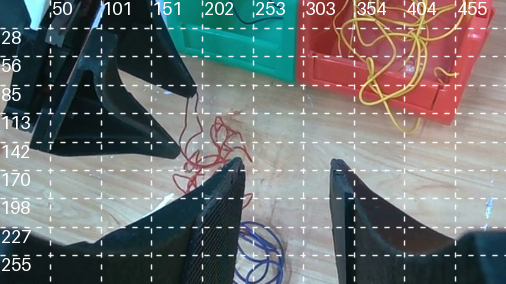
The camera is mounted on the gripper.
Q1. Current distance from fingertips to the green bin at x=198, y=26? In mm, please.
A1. 212 millimeters

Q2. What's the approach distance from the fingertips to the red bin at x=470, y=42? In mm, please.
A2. 100 millimeters

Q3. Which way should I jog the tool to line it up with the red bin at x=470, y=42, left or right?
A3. right

